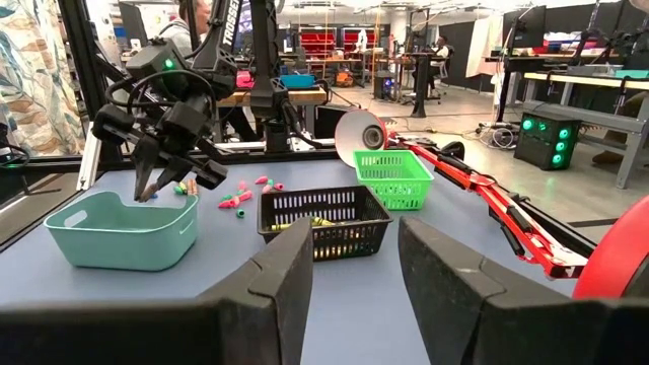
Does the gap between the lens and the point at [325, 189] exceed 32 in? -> no
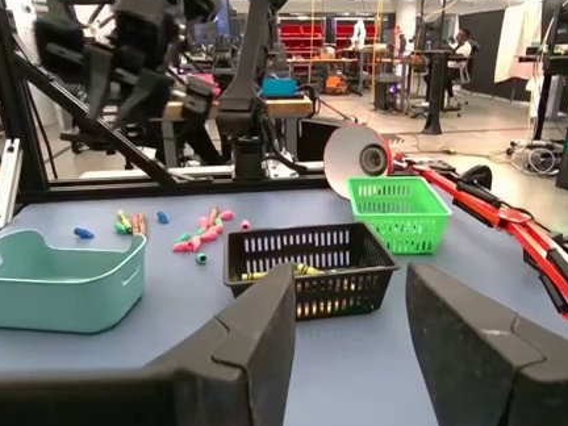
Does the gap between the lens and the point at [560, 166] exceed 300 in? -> no
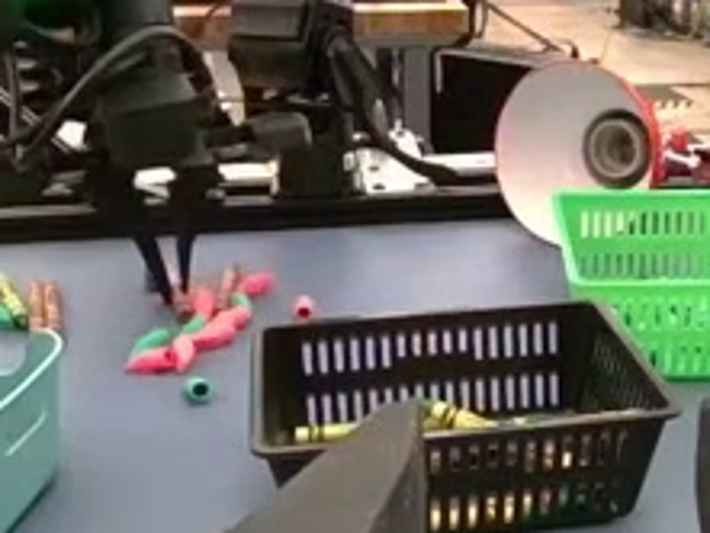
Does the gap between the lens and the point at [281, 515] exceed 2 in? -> yes
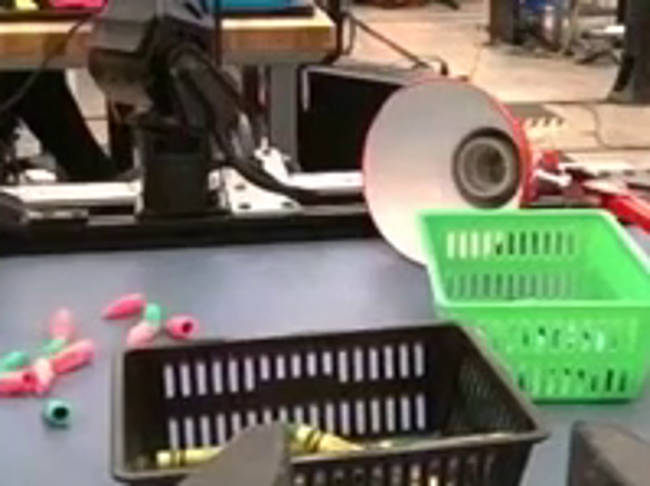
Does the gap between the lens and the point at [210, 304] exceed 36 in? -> no
